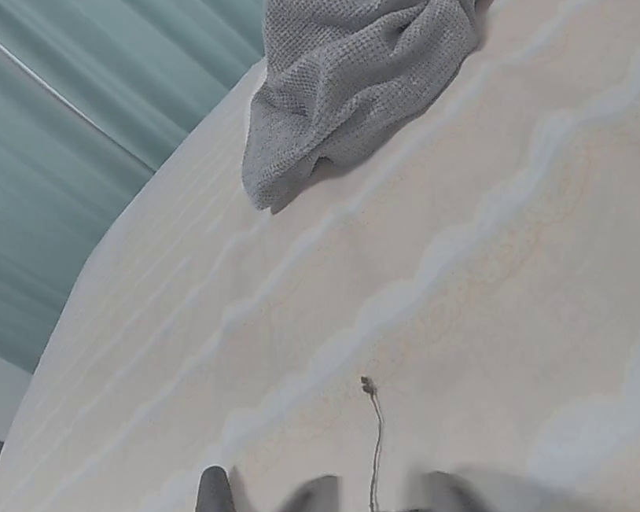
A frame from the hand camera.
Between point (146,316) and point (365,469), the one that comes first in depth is point (365,469).
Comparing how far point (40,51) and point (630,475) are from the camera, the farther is point (40,51).
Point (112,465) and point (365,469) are 22.5 cm apart.
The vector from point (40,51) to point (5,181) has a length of 58.5 cm.
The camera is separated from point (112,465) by 24.9 cm.
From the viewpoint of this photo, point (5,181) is 149.7 cm away.
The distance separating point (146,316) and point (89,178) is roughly 144.5 cm.
